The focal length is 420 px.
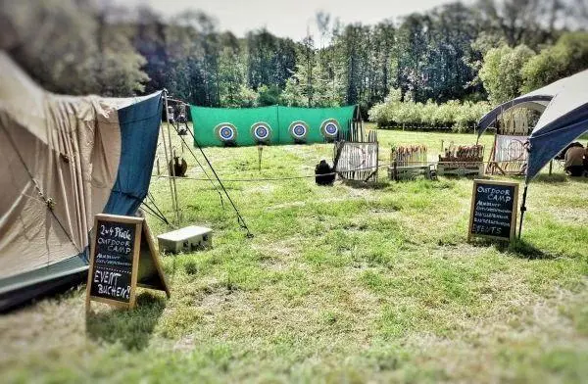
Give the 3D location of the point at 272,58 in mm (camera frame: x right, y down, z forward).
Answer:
(-206, -1305, 4117)

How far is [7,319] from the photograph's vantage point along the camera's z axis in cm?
151

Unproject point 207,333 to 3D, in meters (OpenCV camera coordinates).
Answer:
(-0.78, 1.27, 3.77)

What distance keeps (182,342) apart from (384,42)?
10.2 feet

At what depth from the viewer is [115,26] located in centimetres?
154

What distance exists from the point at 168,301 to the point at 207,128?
624 inches

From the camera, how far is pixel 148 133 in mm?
5766

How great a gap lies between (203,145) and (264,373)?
18.3m

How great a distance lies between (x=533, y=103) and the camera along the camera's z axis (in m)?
11.2

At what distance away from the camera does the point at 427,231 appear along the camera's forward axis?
267 inches

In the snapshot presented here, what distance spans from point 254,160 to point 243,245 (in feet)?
29.6

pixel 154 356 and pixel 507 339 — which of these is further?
pixel 154 356

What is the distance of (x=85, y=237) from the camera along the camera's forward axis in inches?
185

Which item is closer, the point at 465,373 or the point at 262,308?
the point at 465,373

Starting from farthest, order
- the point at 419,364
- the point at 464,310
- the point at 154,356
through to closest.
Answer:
the point at 464,310 → the point at 154,356 → the point at 419,364

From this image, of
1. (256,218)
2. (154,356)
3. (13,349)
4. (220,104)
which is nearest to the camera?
(13,349)

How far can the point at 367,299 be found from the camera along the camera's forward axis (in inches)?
177

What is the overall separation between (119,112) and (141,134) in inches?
18.4

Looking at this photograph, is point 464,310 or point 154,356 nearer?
point 154,356

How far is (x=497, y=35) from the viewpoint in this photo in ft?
8.20

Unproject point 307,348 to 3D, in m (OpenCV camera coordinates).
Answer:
(0.11, 1.28, 3.47)

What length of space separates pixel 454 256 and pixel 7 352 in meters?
5.41

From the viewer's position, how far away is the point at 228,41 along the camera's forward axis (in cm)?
234
